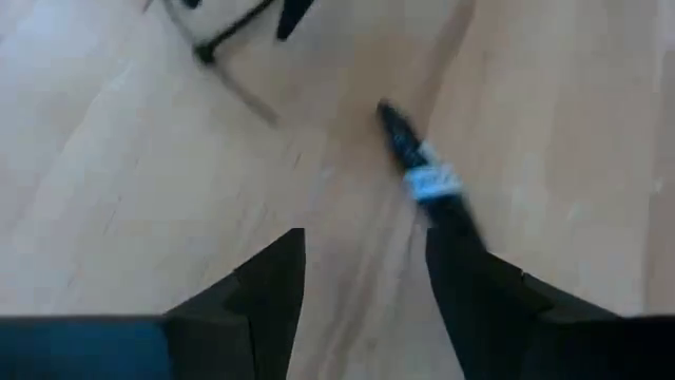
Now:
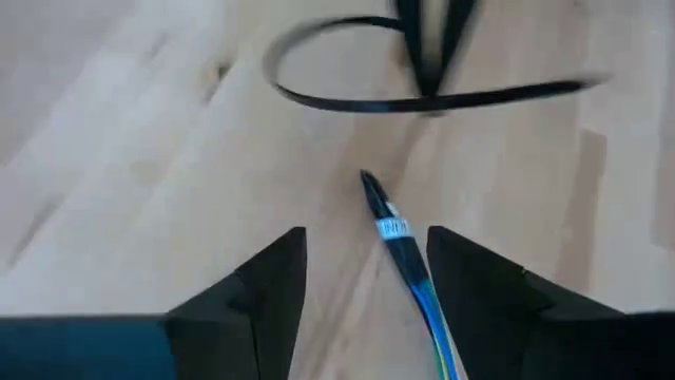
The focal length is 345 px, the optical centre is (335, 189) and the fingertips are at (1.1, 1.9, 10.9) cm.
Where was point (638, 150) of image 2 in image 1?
out of view
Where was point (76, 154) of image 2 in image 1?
out of view
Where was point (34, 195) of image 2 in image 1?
out of view
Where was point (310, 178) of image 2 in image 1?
[311, 117]
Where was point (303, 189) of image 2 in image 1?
[302, 133]
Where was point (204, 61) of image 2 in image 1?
out of view
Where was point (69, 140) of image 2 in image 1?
out of view
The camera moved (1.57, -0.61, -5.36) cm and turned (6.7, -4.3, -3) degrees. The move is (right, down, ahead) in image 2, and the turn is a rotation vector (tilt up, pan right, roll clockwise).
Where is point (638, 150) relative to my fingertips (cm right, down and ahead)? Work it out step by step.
In image 1: out of view, so can't triangulate
Estimated depth ~ 19.6 cm
Right of the camera ~ 17.5 cm
Down from the camera ~ -2.2 cm
Offset = (right, down, depth) - fingertips = (17.5, -2.2, 19.6) - (1.1, 1.9, 10.9) = (16.4, -4.1, 8.7) cm
Would the fingertips close on that exact spot? no
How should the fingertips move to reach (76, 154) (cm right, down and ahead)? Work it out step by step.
In image 1: out of view, so can't triangulate
Estimated depth ~ 19.9 cm
Right of the camera ~ -15.1 cm
Down from the camera ~ -2.0 cm
Offset = (right, down, depth) - fingertips = (-15.1, -2.0, 19.9) - (1.1, 1.9, 10.9) = (-16.2, -3.9, 9.0) cm
Would the fingertips close on that exact spot? no
